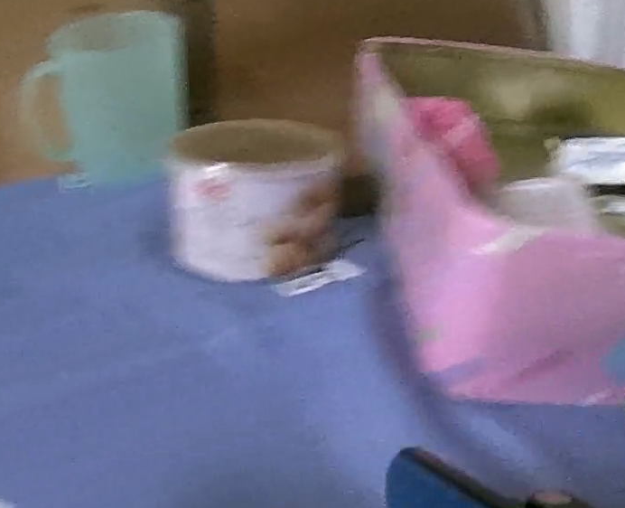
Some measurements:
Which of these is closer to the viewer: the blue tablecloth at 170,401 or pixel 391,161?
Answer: the blue tablecloth at 170,401
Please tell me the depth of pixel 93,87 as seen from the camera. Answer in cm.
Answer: 38 cm
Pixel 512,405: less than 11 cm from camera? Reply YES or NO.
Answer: NO
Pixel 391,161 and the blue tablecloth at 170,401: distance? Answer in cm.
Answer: 17 cm
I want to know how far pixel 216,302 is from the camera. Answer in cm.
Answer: 28 cm
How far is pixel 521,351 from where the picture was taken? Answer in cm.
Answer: 23 cm
